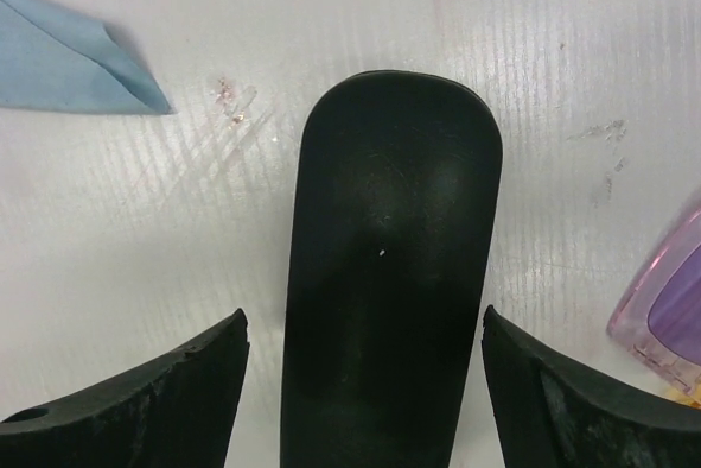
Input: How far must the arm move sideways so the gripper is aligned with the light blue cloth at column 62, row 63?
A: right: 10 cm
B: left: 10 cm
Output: B
